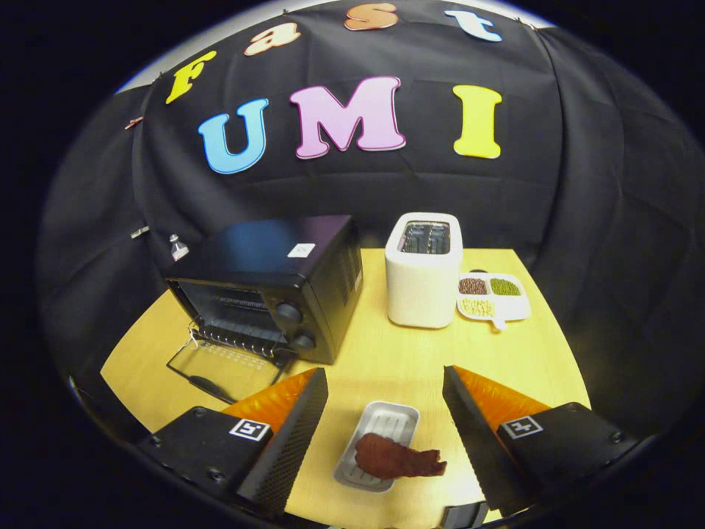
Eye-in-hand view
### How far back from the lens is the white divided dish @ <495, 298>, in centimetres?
Around 41 cm.

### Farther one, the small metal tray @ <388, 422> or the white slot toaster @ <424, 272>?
The white slot toaster.

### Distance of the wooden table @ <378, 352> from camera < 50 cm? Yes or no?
Yes.

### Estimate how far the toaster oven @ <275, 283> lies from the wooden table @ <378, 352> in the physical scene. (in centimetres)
Around 22 cm.

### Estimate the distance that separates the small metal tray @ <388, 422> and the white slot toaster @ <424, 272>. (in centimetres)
Around 25 cm.

